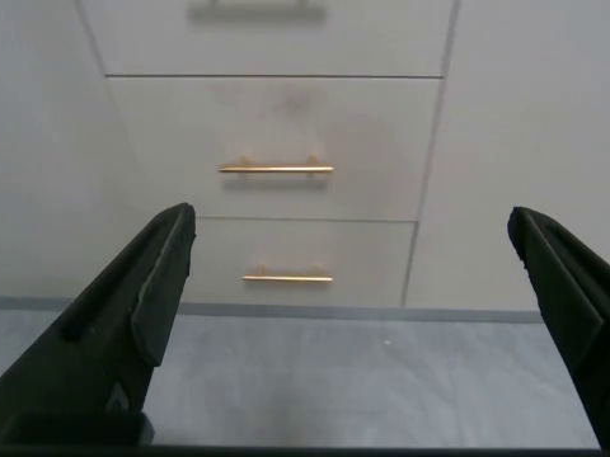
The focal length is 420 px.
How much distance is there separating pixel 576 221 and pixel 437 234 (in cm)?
20.8

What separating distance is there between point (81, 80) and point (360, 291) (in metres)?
0.535

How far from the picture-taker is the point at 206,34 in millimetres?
464

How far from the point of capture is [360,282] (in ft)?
2.440

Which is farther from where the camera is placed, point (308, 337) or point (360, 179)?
point (308, 337)

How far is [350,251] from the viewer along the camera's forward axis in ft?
2.270

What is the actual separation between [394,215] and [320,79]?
9.45 inches

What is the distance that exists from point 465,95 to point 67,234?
0.659 metres

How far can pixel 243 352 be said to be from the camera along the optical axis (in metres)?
0.820

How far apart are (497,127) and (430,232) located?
19.6 cm

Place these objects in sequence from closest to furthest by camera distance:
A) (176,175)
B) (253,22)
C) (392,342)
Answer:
(253,22) → (176,175) → (392,342)

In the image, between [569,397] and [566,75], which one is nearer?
[566,75]

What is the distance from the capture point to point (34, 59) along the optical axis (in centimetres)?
50.2

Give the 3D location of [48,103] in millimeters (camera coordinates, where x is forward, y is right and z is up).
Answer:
(543, -326, 160)

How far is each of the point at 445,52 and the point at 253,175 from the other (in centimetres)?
29.4

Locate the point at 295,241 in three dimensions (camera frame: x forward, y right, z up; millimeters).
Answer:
(682, -16, -22)

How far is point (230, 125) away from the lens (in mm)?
541

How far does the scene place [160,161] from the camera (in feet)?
1.938

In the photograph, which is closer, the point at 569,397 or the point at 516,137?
the point at 516,137

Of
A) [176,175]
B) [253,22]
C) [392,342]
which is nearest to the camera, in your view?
[253,22]

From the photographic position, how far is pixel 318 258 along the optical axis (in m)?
0.705

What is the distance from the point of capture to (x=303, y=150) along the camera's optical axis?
56.0 cm

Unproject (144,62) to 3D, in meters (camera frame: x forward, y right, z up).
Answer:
(0.492, -0.187, 0.194)
